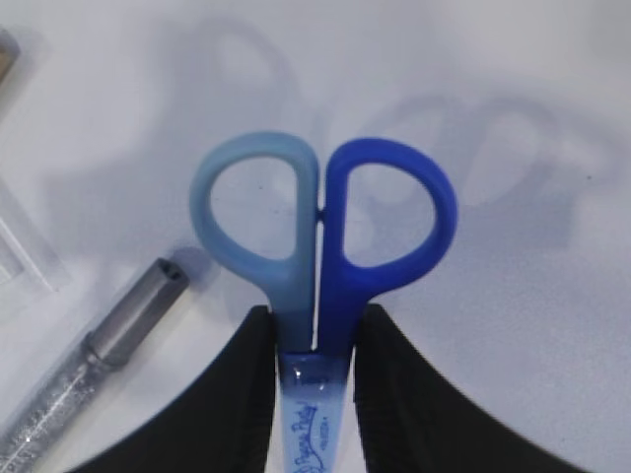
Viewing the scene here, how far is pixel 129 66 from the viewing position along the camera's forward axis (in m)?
0.134

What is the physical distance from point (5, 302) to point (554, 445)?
17.6 centimetres

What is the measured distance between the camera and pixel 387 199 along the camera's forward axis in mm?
142

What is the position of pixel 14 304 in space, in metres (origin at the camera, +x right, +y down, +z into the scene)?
(-0.090, 0.026, 0.145)

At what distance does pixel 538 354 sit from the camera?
15.2 centimetres

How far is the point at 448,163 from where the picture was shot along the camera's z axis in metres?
0.141

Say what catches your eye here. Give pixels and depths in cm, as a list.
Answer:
- desk [513, 80]: 13.7 cm

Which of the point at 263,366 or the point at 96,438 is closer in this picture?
the point at 263,366

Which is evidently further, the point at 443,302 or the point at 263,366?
the point at 443,302

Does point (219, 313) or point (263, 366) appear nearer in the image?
point (263, 366)

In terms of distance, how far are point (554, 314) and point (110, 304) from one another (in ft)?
0.441

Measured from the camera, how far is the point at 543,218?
0.144 meters

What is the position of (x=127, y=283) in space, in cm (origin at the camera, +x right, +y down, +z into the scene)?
(-5.6, 2.0, 14.5)

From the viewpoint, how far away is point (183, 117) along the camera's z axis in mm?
137

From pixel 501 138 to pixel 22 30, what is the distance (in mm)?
136

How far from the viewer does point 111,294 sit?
0.476 feet

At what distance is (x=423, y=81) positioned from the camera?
13.6 centimetres

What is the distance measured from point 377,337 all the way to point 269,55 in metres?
0.082
